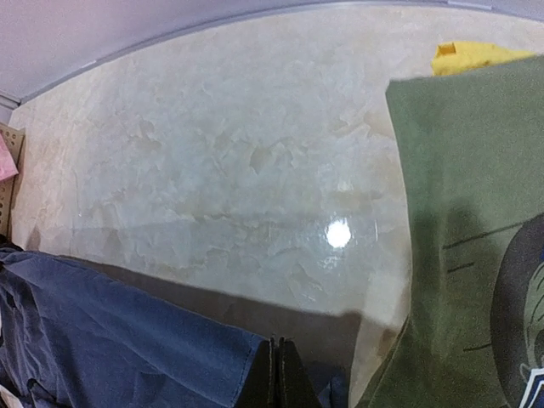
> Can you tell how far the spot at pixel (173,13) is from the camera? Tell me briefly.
Close to 262 millimeters.
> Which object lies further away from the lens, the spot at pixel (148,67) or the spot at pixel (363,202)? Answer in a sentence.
The spot at pixel (148,67) sits farther back.
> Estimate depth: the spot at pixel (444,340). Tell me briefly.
Somewhere near 82 millimeters.
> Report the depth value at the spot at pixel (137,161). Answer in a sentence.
The depth is 257 millimeters.
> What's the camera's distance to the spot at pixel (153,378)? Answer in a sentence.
It's 207 millimeters away.
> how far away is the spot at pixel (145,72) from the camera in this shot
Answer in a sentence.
I'd say 281 millimeters.
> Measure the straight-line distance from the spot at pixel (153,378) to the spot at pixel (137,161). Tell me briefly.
About 202 millimeters apart.
